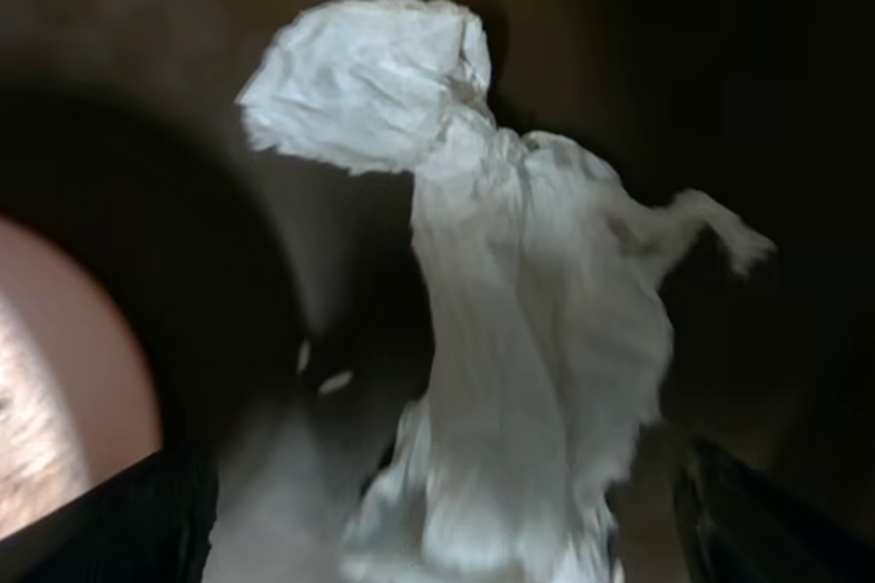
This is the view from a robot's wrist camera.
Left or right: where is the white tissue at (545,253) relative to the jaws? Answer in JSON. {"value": "right"}
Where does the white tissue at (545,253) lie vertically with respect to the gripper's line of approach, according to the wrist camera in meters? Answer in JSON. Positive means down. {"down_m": -0.031}
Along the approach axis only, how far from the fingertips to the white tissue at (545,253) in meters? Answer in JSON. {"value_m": 0.027}
